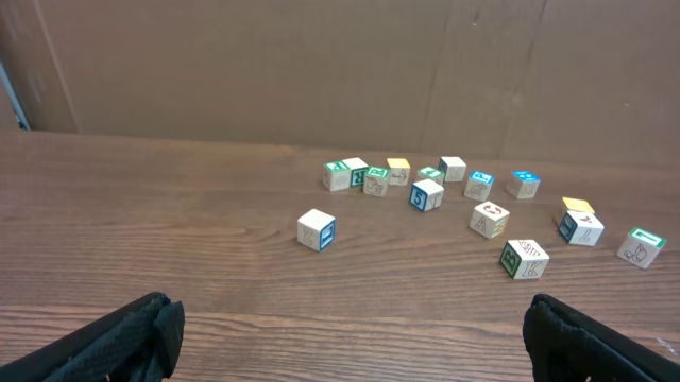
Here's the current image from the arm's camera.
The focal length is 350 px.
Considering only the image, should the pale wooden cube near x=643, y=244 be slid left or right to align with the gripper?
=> Left
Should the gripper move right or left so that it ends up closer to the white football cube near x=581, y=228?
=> Right
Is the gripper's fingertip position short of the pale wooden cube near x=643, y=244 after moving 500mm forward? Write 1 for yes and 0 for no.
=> 0
